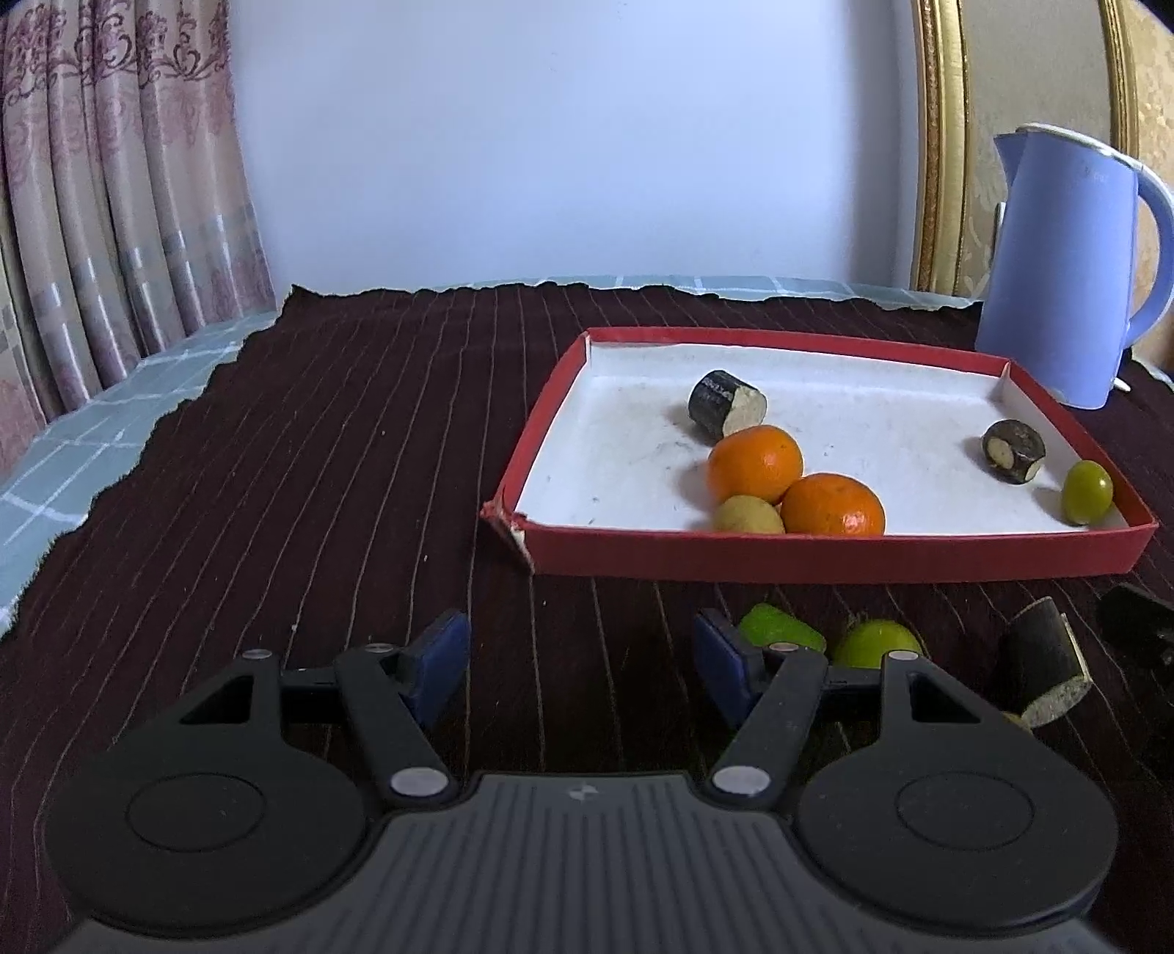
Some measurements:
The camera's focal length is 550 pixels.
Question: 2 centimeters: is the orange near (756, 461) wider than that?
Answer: Yes.

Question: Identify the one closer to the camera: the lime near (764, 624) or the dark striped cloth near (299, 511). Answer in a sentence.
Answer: The lime is nearer the lens.

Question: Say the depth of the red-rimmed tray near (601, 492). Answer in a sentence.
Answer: That's 26.2 centimeters.

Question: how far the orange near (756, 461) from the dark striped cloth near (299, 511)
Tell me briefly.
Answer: Straight line: 22.8 centimeters.

